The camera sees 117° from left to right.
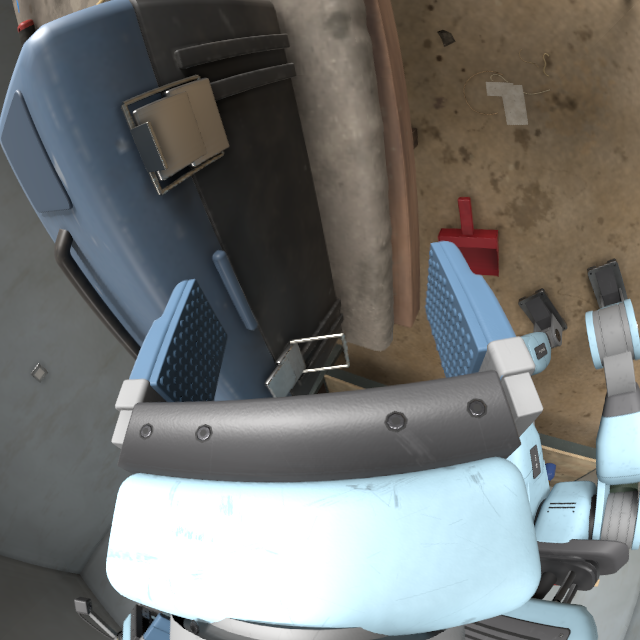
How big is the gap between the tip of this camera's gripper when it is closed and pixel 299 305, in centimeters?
16.1

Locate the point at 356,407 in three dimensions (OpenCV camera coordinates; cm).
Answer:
(0.8, 1.9, 6.4)

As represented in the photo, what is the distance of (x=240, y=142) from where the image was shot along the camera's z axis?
17.1 cm

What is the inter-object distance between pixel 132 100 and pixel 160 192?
49 millimetres

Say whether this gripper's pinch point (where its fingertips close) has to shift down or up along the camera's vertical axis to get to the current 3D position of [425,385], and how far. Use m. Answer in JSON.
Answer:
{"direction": "down", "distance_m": 0.025}

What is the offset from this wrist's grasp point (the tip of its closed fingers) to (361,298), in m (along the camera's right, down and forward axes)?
(0.049, -0.013, 0.219)

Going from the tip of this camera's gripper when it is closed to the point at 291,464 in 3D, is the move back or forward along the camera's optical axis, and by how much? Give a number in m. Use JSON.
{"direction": "back", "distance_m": 0.073}

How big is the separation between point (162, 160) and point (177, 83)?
0.049m

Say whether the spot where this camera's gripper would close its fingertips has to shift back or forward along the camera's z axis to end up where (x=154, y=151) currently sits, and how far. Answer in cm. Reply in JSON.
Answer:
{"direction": "back", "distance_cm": 2.2}

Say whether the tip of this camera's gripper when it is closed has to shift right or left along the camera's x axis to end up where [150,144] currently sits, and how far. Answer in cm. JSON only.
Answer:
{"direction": "left", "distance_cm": 7.2}

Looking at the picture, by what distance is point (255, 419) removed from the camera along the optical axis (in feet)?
0.218

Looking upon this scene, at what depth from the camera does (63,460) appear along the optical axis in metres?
1.411

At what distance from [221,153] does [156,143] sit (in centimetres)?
5.6

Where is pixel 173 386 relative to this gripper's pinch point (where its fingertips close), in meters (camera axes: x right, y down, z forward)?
(-0.048, 0.034, -0.034)

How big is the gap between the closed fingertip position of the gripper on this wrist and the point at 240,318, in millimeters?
105

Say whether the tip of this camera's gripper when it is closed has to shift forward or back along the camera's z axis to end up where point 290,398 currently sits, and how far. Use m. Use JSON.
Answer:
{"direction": "back", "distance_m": 0.062}

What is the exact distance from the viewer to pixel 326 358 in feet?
1.249

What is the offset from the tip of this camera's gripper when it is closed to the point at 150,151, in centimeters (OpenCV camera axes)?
(-7.3, -6.3, -2.1)

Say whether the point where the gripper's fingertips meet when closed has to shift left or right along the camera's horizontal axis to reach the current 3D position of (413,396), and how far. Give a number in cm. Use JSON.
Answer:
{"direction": "right", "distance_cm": 2.2}

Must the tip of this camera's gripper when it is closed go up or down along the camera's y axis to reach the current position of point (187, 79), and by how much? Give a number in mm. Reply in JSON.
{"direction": "up", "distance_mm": 113}
